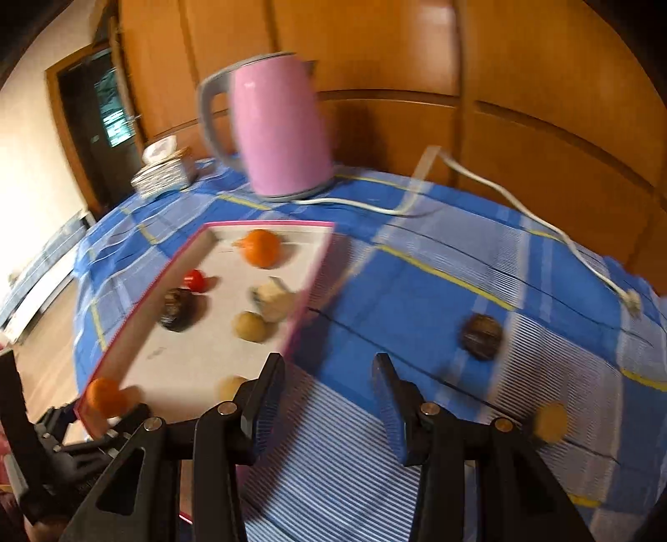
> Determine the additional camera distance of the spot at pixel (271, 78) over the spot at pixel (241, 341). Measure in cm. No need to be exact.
4
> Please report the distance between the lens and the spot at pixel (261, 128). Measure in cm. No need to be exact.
30
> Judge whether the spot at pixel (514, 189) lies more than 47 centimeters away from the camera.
No
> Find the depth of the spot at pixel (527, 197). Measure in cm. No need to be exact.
31
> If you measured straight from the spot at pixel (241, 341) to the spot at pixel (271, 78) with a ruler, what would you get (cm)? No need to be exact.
34
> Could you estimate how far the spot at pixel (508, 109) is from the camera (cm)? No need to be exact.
24
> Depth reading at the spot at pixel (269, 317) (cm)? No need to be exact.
21
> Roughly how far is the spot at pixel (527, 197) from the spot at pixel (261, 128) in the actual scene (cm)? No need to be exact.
43
